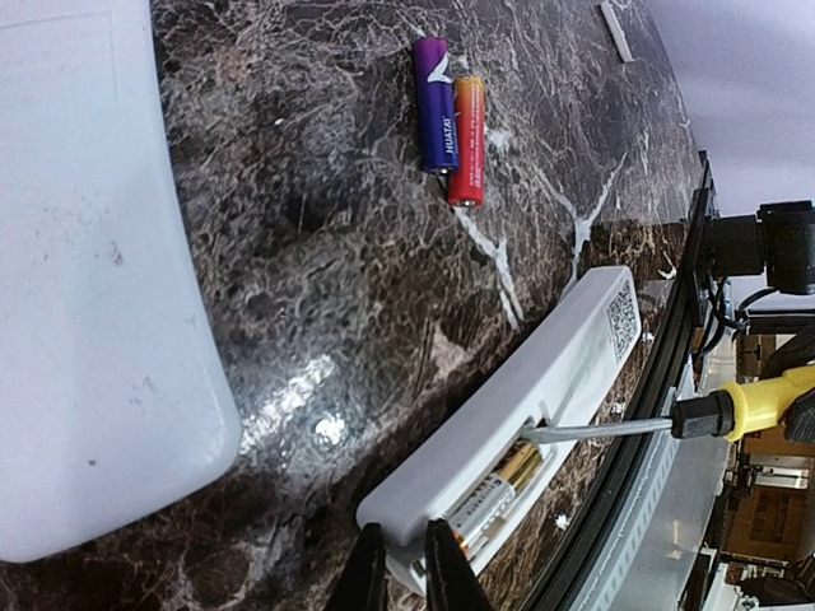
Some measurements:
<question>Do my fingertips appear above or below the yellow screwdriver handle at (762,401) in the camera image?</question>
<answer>In the camera image, the fingertips are below the yellow screwdriver handle at (762,401).</answer>
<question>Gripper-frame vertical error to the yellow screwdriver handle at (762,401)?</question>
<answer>It's 2.2 centimetres up in the gripper's frame.</answer>
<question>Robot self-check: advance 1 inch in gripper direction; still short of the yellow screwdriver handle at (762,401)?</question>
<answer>nope</answer>
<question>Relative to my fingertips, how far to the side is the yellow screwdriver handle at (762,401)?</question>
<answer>Approximately 10.7 centimetres to the right.</answer>
